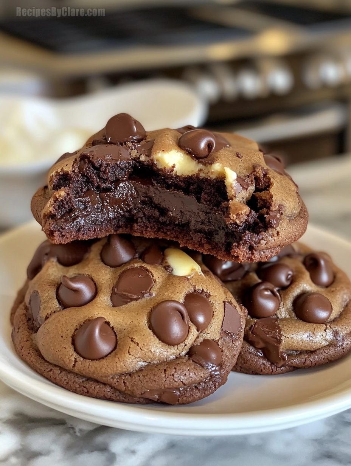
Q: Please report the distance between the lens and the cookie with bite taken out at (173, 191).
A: 26.0 centimeters
